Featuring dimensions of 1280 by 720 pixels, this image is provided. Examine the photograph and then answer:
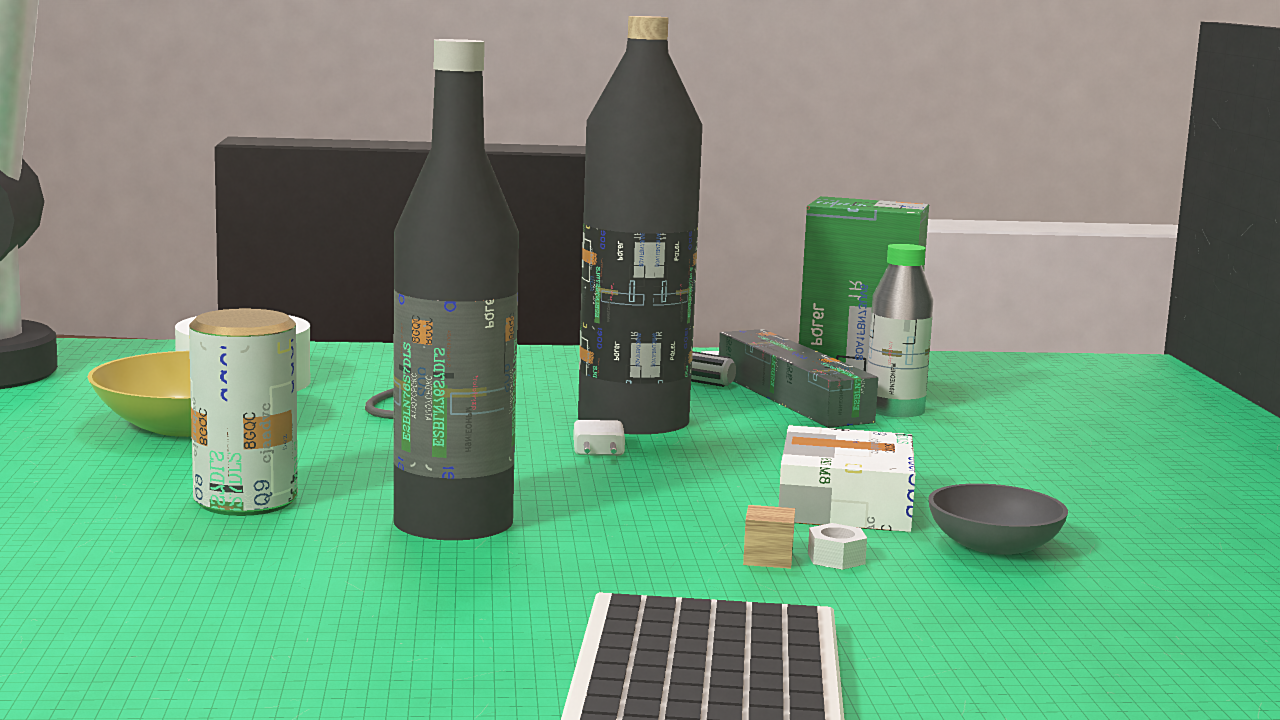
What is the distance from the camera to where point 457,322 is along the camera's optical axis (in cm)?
100.9

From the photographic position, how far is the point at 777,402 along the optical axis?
1.395 m

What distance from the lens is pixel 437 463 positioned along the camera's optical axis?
1.030 m

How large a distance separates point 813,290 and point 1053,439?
0.246m

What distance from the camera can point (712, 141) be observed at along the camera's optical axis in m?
4.155

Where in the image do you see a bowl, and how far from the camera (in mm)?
(997, 511), 1099 mm

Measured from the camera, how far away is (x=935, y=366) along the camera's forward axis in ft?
5.081

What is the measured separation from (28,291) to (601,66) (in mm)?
1583

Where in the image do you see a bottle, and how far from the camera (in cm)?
[901,333], 135.2 cm

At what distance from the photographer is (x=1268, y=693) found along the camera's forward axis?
0.861 meters

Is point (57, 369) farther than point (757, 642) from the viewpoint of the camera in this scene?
Yes

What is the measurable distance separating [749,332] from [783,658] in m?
0.657

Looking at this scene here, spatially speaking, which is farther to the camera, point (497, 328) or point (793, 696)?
point (497, 328)

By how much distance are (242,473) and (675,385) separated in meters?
0.365

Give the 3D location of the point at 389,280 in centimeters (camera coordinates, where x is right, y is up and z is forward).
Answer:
(-40.3, 12.8, 272.1)

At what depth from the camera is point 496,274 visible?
3.326 ft

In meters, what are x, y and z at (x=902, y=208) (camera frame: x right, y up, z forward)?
(0.222, 0.128, 1.429)

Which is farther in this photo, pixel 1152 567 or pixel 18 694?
pixel 1152 567

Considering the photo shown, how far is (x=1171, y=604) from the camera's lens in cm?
97.9
